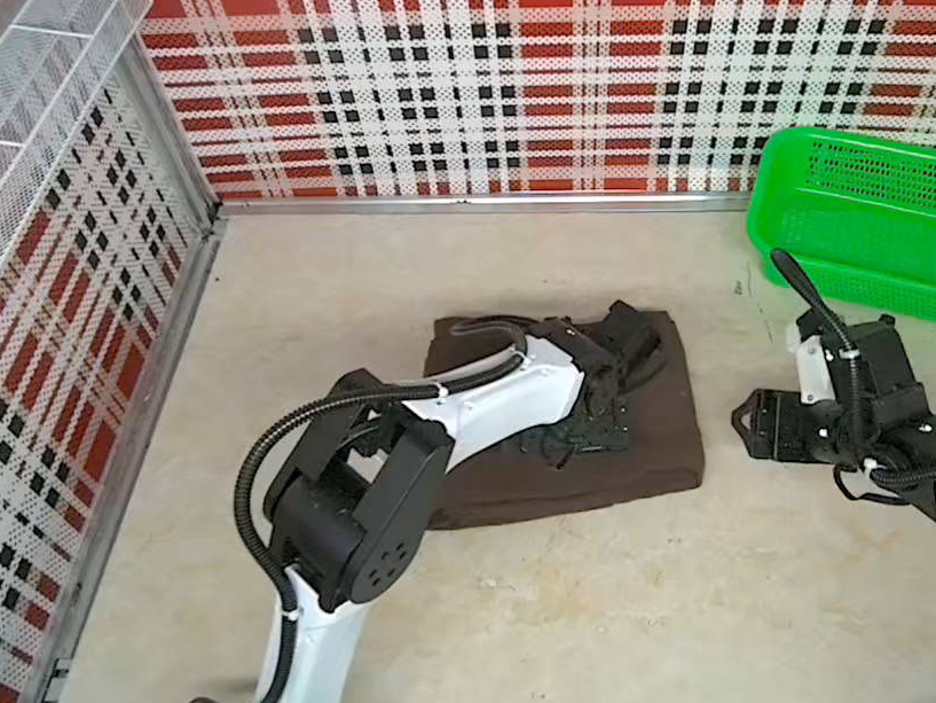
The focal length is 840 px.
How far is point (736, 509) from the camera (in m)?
0.93
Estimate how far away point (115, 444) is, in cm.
105.2
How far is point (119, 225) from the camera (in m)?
1.08
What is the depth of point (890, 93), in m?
1.16
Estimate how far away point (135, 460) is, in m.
1.00
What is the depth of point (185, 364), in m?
1.08
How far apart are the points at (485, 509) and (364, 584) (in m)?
0.37
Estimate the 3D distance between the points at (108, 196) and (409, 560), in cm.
73.2
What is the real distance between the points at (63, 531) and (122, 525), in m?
0.07
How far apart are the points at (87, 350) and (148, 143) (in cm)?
30.5
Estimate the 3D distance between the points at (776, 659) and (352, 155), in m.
0.87
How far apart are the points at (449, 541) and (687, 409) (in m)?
0.31
